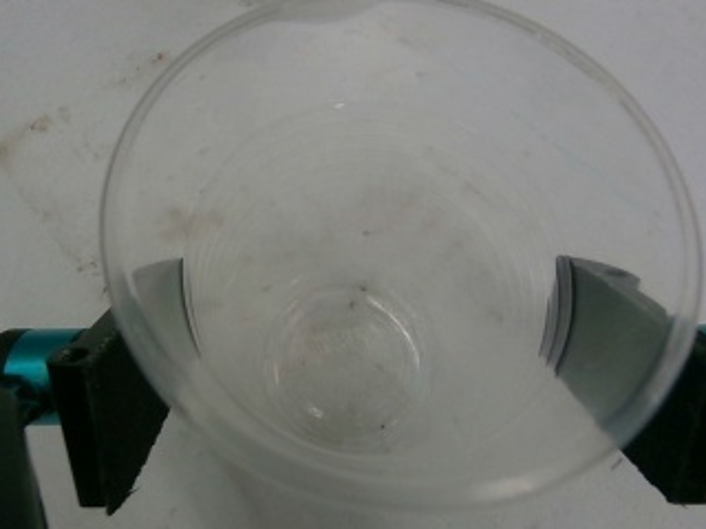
**Question:** Can you tell how far the spot at (257, 338) is from the camera?
A. 0.071m B. 0.143m
**Answer:** B

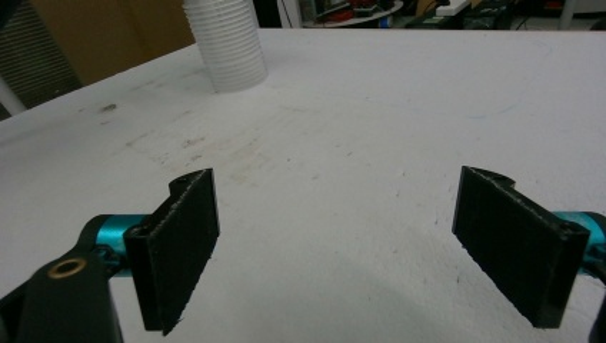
**Question:** Can you tell how far the spot at (246, 245) is from the camera?
A. 0.370m B. 0.171m
**Answer:** B

